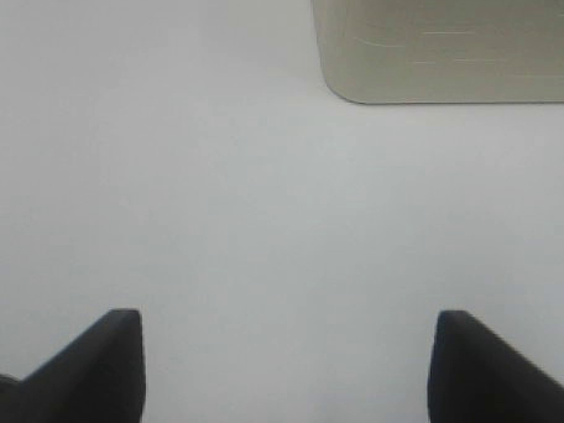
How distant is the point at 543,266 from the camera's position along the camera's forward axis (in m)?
0.36

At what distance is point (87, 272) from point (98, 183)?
5.7cm

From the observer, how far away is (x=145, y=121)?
39.0 cm

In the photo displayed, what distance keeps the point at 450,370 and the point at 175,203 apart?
0.897ft

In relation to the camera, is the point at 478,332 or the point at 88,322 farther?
the point at 88,322

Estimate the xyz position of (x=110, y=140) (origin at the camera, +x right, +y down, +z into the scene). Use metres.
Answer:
(-0.105, -0.044, 0.381)

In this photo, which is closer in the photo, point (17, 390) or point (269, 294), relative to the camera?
point (17, 390)

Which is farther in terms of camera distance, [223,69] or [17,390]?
[223,69]

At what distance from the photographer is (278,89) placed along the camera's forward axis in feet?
1.35

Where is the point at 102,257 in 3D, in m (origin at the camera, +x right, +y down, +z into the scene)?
(-0.099, 0.025, 0.344)

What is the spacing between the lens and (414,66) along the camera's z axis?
35.9cm

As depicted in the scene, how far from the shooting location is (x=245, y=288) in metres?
0.34

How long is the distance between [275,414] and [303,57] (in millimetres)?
240

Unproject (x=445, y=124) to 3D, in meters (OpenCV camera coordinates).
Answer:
(0.108, -0.058, 0.406)

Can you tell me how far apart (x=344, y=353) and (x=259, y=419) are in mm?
55

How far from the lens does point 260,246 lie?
1.163 feet

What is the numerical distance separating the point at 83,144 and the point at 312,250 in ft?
0.51

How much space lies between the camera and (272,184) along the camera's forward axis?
375mm

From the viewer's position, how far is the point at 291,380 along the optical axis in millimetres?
318

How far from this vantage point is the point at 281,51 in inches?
16.90

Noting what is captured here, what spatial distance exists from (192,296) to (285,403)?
75 millimetres
